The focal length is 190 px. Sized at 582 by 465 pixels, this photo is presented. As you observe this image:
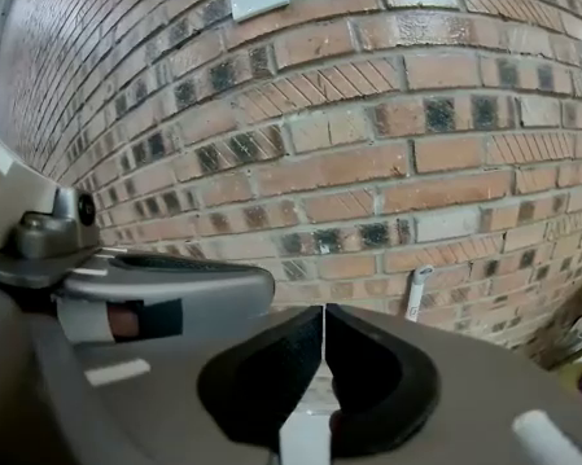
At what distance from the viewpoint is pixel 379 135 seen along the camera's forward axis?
0.769 feet

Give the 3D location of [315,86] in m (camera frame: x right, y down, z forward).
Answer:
(0.027, -0.202, 0.227)

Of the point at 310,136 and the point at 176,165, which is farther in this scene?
the point at 176,165

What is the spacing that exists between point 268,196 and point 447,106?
311 millimetres

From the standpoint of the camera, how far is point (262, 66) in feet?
0.760

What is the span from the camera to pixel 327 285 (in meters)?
0.388

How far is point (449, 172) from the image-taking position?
0.739 ft

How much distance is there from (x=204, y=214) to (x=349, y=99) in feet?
1.093

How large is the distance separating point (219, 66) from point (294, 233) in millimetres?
306

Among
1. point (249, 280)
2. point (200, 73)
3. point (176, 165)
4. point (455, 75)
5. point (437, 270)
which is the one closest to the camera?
point (249, 280)

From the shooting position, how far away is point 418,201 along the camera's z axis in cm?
26.1

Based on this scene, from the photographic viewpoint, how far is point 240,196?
0.343m

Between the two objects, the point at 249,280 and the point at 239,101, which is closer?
the point at 249,280

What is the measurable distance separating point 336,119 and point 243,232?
0.851ft

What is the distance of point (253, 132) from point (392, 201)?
0.795 ft

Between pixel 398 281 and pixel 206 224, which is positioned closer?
pixel 398 281

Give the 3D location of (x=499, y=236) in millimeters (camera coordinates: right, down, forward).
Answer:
(380, 19, 240)

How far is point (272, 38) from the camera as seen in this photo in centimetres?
20.7

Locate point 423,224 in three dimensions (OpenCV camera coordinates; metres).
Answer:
(0.216, -0.009, 0.276)

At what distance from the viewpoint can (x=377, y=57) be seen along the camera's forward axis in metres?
0.184

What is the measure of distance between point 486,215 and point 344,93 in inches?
12.36

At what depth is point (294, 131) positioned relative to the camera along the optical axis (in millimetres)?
266

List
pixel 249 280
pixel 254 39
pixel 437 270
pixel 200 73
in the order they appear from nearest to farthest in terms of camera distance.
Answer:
pixel 249 280 < pixel 254 39 < pixel 200 73 < pixel 437 270
